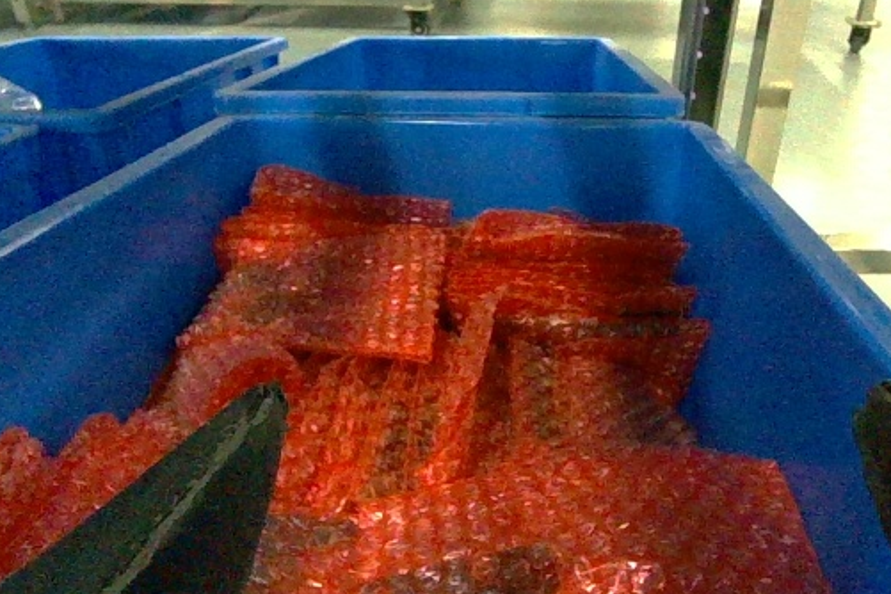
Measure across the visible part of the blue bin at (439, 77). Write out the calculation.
Actual size ≈ 36.4 cm
Endpoints: (253, 77), (660, 77)
Size in the image = 660 - 253 = 407 px
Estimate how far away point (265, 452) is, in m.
0.09
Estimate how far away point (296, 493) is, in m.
0.28
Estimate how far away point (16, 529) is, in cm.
23.2
